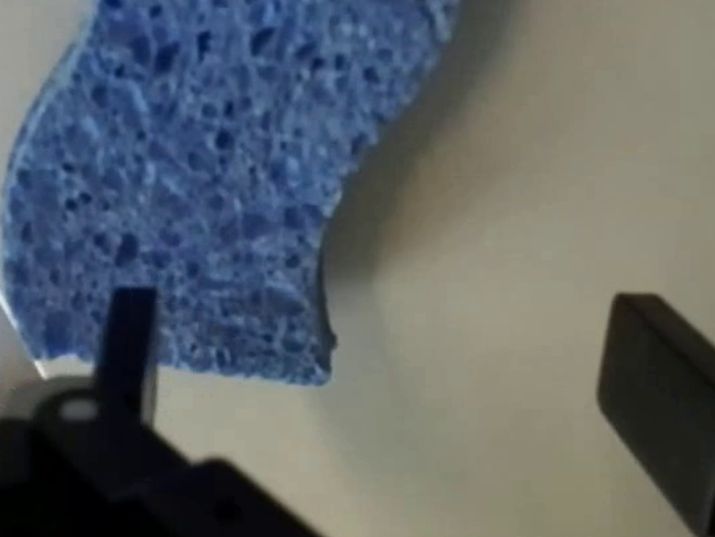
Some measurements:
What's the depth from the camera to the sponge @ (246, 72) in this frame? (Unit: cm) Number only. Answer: 16.1
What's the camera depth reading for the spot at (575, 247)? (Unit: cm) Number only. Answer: 21.5
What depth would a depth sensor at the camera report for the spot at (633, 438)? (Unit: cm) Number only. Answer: 16.2
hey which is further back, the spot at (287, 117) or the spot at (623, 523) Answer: spot at (623, 523)
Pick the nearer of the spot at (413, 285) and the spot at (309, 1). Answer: spot at (309, 1)
